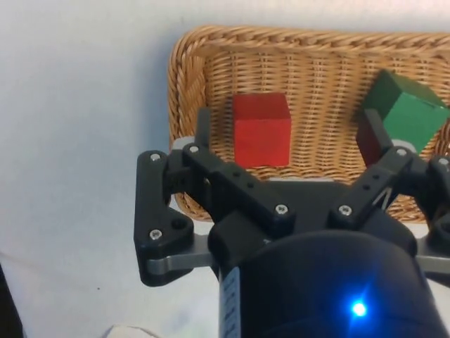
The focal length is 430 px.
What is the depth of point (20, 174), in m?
0.463
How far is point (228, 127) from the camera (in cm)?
42.0
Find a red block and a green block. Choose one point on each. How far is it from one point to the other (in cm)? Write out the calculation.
Red block: at (261, 115), depth ~ 35.9 cm
Green block: at (413, 113), depth ~ 35.4 cm
Difference across the image ~ 12.3 cm
Depth difference = 35.9 - 35.4 = 0.5 cm
Total distance = sqrt(difference across the image**2 + depth difference**2) = sqrt(12.3**2 + 0.5**2) = 12.3 cm
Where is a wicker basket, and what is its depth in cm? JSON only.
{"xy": [325, 70], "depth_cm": 39.0}
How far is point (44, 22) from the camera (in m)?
0.365
